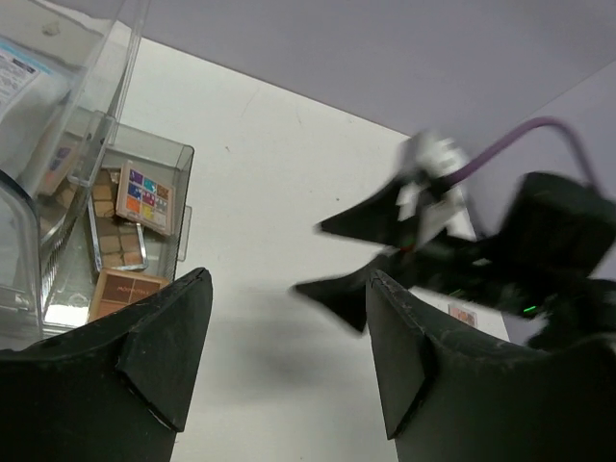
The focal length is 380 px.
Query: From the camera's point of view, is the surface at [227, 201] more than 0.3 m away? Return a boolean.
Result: true
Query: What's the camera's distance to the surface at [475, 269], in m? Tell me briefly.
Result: The depth of the surface at [475, 269] is 0.298 m.
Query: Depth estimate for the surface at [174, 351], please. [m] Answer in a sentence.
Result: The camera is separated from the surface at [174, 351] by 0.107 m.
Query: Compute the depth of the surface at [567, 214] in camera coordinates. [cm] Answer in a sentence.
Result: In this image, the depth of the surface at [567, 214] is roughly 24.2 cm.
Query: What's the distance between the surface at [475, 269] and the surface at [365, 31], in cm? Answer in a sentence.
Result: The segment joining the surface at [475, 269] and the surface at [365, 31] has a length of 47.8 cm.
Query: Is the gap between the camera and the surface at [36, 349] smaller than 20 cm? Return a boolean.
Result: true
